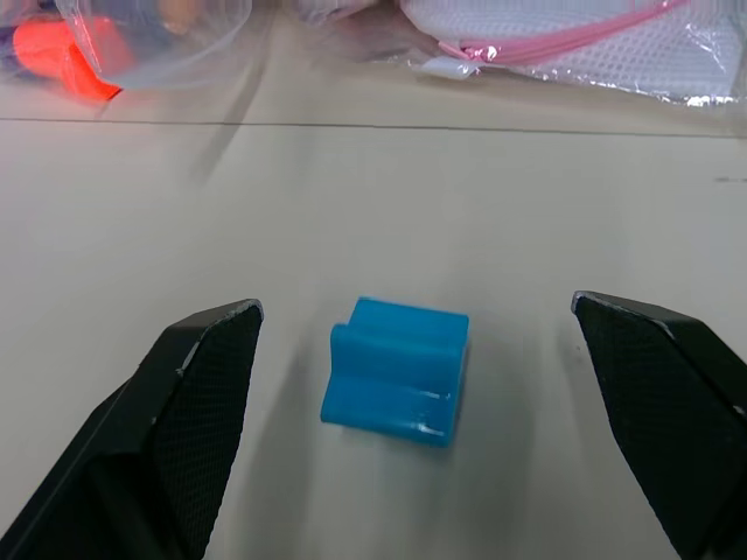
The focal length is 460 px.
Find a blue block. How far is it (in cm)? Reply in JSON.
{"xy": [397, 371], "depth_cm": 10.5}
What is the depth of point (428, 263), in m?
0.144
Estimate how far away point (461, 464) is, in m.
0.106
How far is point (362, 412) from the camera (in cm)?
10.4
